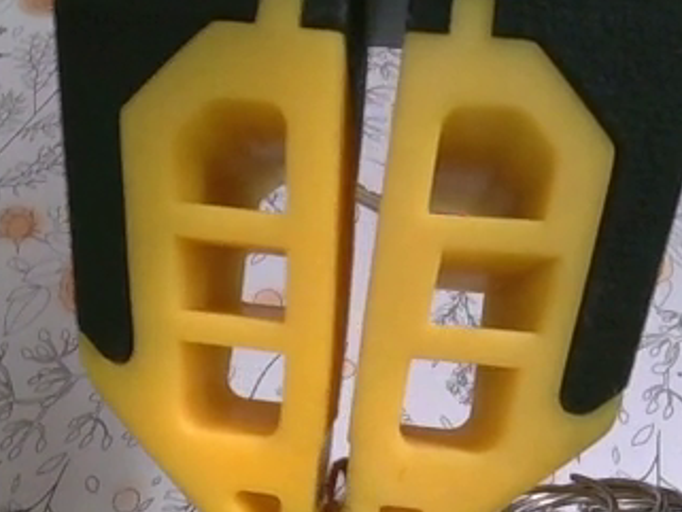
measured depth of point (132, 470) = 0.27 m
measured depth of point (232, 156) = 0.09 m
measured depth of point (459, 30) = 0.07 m
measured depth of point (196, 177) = 0.08 m
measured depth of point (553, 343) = 0.08 m
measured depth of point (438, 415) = 0.29 m
